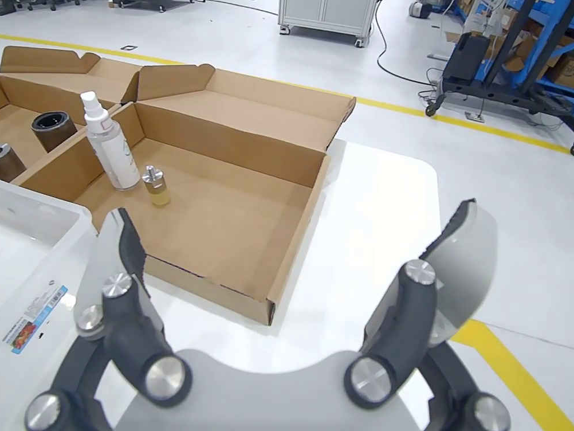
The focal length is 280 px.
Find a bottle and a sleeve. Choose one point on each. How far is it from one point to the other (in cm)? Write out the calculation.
Bottle: at (105, 145), depth: about 33.6 cm
Sleeve: at (3, 162), depth: about 36.0 cm
Gap in the image plane: about 17.0 cm
Depth gap = 36.0 - 33.6 = 2.4 cm
Total distance = sqrt(gap in the image plane^2 + depth gap^2) = sqrt(17.0^2 + 2.4^2) = 17.2 cm
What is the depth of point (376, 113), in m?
1.75
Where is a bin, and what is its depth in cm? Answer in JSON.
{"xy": [10, 220], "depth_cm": 32.4}
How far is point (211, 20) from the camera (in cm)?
308.4
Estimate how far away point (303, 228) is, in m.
0.28
